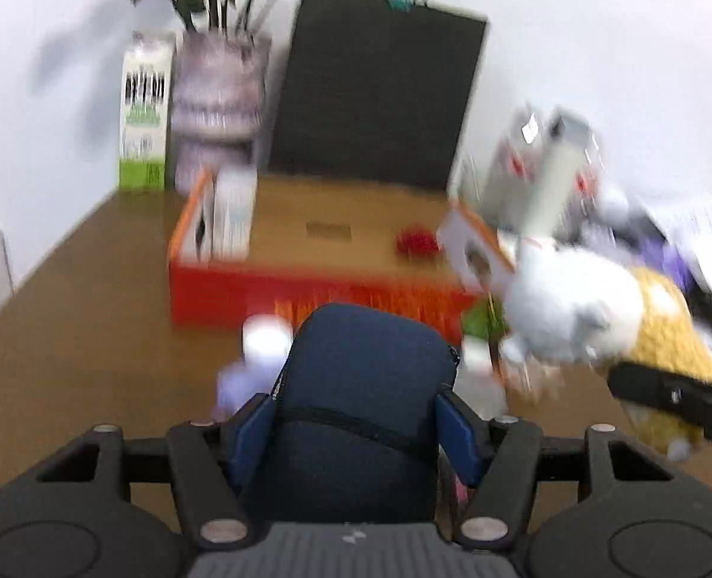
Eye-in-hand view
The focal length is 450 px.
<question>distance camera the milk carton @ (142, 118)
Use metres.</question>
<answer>About 0.556 m.</answer>
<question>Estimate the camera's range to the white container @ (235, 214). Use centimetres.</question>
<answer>About 46.0 cm.</answer>
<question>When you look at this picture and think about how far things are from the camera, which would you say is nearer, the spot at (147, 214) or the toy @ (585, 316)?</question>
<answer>The toy @ (585, 316).</answer>
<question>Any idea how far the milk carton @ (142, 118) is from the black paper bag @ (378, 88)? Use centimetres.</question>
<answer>About 33.7 cm.</answer>
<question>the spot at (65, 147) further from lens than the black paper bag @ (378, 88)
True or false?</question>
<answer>True.</answer>
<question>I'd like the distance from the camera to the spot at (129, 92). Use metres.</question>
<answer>About 0.529 m.</answer>
